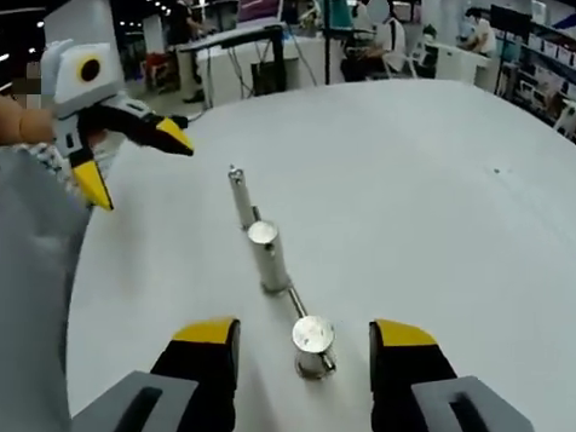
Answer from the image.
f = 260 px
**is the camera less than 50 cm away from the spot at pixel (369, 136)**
yes

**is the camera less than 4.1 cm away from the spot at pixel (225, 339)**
no

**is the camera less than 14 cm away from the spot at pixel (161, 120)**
no

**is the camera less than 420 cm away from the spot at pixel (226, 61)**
yes

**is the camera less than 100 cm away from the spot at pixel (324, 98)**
yes

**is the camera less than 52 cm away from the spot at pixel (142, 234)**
yes

